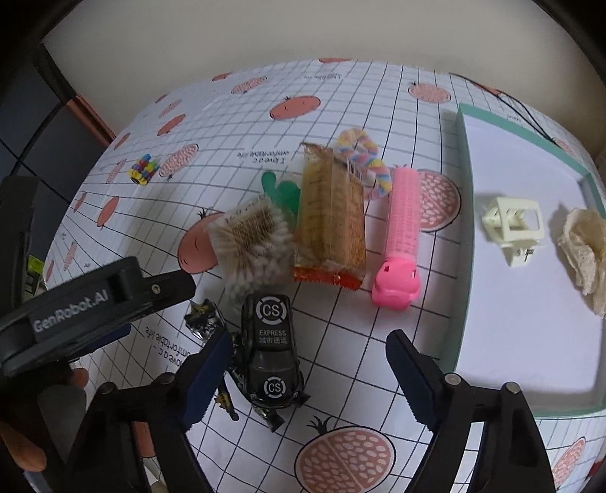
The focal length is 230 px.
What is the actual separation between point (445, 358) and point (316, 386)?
0.278 feet

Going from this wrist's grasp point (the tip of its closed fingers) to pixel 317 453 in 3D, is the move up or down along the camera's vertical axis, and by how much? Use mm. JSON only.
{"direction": "down", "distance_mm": 88}

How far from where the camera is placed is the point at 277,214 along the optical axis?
15.8cm

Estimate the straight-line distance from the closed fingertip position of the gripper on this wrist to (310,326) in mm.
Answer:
26

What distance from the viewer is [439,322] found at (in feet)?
0.446

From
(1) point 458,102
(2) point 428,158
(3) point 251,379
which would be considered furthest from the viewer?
(1) point 458,102

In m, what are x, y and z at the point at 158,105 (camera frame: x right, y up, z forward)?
(-0.461, 0.502, 0.475)

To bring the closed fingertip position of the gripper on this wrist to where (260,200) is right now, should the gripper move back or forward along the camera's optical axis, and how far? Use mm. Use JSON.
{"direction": "forward", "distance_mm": 38}

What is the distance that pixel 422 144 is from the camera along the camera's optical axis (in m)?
0.194

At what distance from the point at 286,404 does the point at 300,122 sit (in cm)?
28.4

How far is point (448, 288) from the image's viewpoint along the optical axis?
0.467 feet

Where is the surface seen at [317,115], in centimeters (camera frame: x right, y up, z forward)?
(1.3, 18.7, 24.3)

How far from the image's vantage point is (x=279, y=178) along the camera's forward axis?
212 millimetres

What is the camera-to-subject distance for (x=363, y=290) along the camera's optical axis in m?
0.156

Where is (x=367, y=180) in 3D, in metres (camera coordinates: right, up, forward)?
(0.043, 0.063, 0.157)

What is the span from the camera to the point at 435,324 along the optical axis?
0.136m

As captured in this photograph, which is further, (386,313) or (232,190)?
(232,190)

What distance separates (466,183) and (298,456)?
0.242 meters

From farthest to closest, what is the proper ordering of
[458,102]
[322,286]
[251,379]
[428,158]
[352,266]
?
1. [458,102]
2. [428,158]
3. [322,286]
4. [352,266]
5. [251,379]

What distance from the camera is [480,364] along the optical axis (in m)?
0.115

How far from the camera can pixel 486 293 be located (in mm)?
131

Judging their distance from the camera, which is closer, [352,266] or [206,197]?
[352,266]

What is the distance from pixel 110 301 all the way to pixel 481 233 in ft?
0.760

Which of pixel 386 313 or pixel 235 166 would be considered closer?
pixel 386 313

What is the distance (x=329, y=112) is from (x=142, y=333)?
327 millimetres

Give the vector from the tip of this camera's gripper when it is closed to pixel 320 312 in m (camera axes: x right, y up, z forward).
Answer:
(0.008, 0.006, 0.028)

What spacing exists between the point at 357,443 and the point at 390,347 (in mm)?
79
